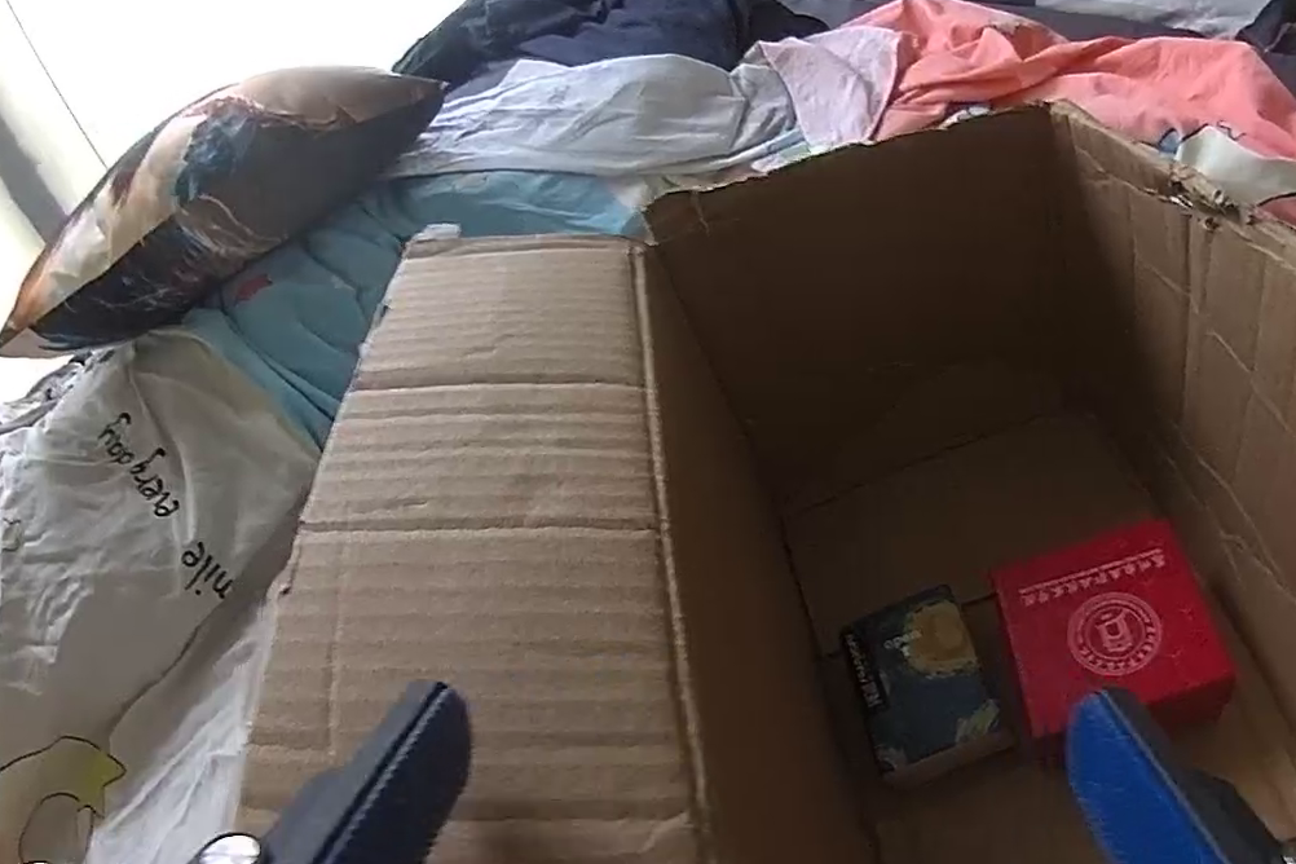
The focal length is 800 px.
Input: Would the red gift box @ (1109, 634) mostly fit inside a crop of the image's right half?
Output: yes
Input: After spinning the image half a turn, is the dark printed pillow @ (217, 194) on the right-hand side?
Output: yes
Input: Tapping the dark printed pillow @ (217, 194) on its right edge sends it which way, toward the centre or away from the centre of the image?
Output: away from the centre
